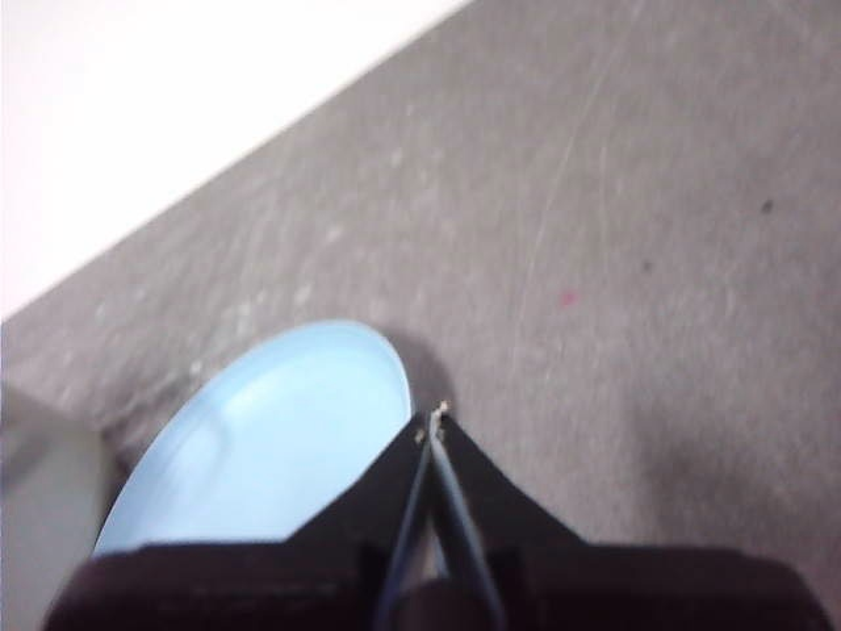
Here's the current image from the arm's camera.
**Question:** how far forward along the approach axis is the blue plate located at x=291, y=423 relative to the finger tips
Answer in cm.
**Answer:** 17.1 cm

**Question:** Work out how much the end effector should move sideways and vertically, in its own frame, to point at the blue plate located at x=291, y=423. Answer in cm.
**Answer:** Left by 7.8 cm, down by 10.5 cm

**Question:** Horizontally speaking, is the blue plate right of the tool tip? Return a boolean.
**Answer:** False

